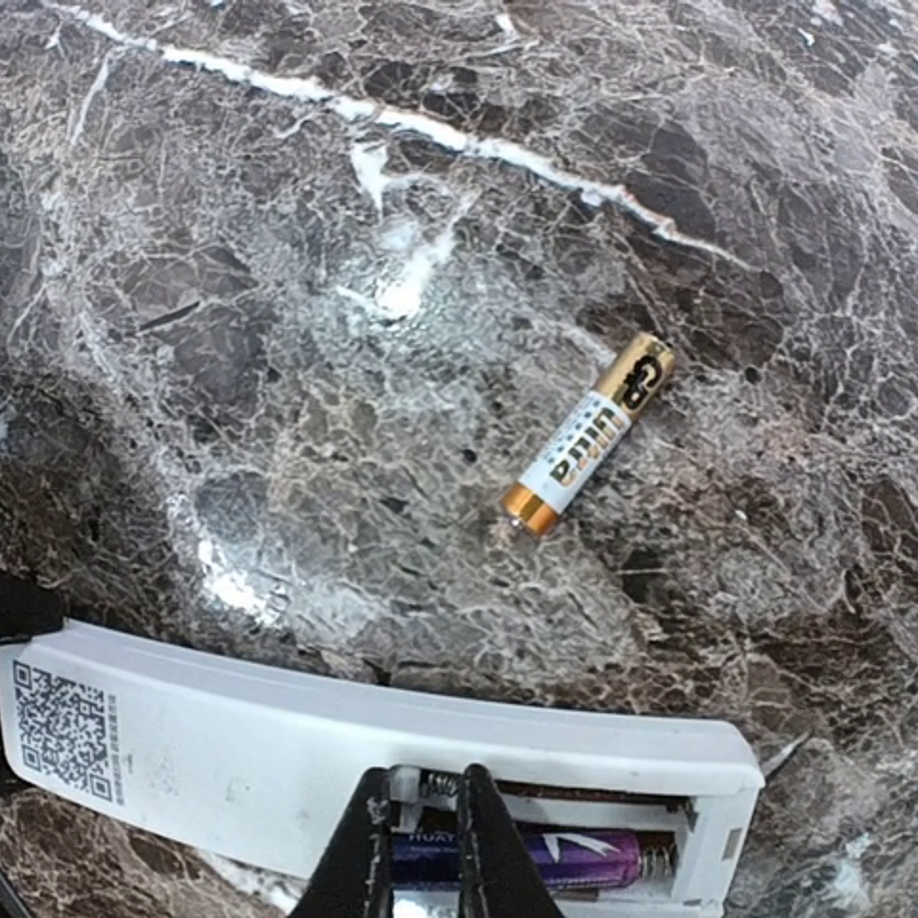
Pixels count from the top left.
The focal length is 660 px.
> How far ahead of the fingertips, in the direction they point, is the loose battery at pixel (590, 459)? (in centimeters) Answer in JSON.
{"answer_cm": 4}
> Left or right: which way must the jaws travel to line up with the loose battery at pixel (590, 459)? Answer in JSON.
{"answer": "right"}
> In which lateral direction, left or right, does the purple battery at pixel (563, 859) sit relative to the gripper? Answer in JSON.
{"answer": "right"}
